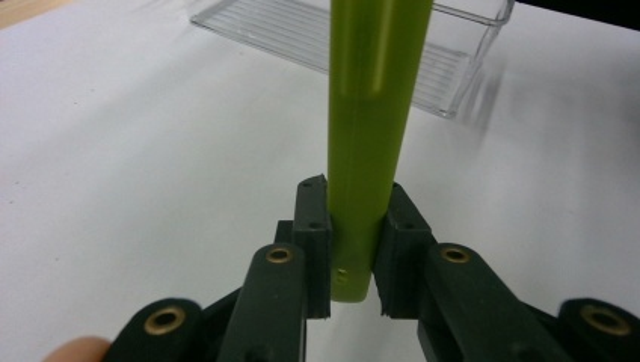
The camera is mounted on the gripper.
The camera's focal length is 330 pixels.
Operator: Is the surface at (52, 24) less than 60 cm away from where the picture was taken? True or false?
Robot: true
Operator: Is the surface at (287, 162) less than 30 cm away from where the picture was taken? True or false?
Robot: true
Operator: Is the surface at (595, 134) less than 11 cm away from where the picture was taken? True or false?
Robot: false
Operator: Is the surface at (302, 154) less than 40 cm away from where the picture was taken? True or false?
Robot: true
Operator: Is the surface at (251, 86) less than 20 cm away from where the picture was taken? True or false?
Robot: false
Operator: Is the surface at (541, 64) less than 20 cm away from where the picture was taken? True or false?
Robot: false
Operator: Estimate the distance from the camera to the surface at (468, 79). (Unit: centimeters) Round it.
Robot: 23
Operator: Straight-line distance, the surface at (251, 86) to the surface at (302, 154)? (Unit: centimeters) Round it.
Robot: 8
